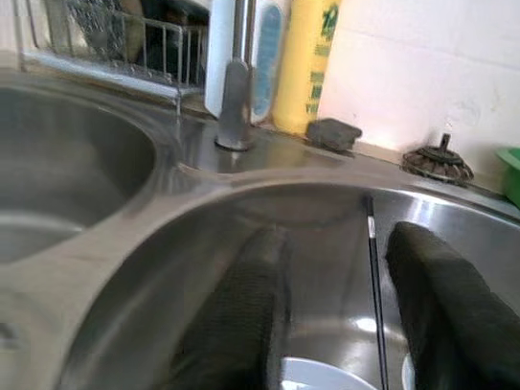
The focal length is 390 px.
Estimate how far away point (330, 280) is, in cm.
35.1
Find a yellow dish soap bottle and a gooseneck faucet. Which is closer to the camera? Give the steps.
Yellow dish soap bottle: at (316, 5), depth ≈ 36.9 cm
Gooseneck faucet: at (235, 119), depth ≈ 32.8 cm
Depths: 32.8 < 36.9
Closer: gooseneck faucet
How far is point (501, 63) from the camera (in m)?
0.40
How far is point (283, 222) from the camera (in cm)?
32.5
